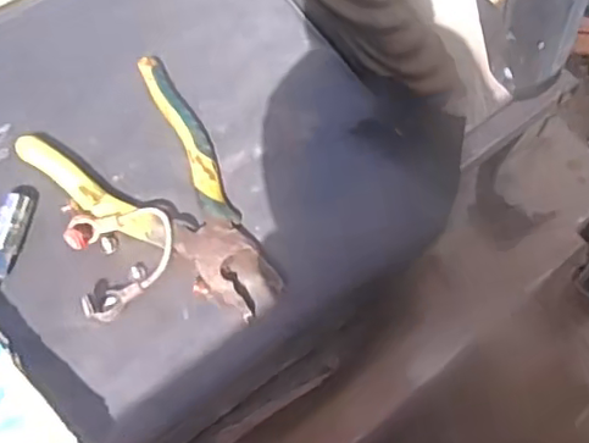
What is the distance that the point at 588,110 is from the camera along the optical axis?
1334mm

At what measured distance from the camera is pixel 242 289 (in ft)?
1.45

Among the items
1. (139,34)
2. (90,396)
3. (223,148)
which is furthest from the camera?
(139,34)

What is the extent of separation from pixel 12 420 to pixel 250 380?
0.12 metres

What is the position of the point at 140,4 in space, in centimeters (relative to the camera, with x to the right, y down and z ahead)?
(-11.1, -16.1, 54.0)

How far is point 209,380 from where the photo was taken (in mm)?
432

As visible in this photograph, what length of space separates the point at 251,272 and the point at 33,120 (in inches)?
7.72

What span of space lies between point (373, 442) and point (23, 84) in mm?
392

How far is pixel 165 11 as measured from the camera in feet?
1.76

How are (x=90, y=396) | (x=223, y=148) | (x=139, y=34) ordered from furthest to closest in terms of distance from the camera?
(x=139, y=34)
(x=223, y=148)
(x=90, y=396)

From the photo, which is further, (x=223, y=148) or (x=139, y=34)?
(x=139, y=34)

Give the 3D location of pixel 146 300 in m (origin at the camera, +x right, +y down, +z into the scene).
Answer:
(-0.085, 0.046, 0.447)

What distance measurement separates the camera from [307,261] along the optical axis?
447 millimetres

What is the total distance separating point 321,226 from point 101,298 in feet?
0.44

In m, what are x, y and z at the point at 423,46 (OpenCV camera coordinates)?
(0.096, -0.130, 0.513)

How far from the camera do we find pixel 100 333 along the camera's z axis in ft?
1.47

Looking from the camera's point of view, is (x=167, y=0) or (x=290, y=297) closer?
(x=290, y=297)

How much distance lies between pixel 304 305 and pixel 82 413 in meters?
0.13

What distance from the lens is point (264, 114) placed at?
0.49 metres

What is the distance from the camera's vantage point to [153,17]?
1.756 feet

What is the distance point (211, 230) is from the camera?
0.45 meters

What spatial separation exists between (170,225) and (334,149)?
0.11 meters
